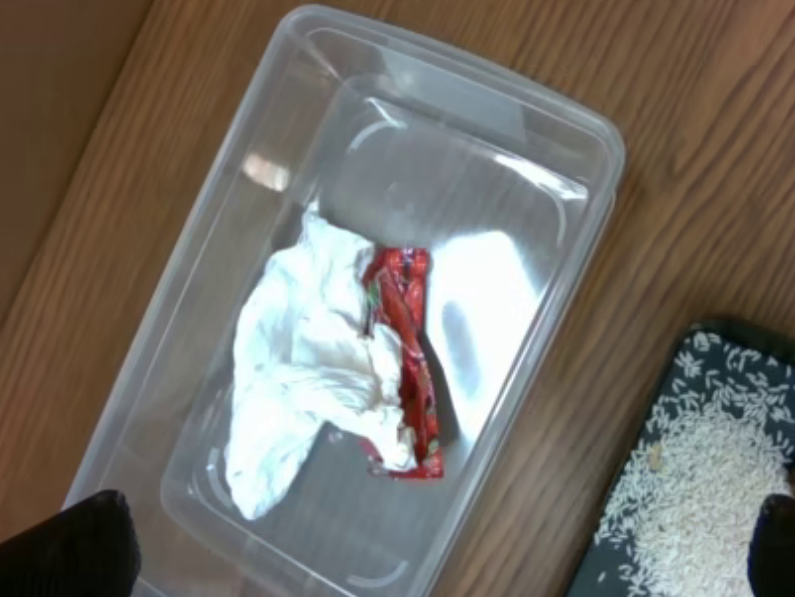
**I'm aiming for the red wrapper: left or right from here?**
left

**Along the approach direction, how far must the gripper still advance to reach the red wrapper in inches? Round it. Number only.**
11

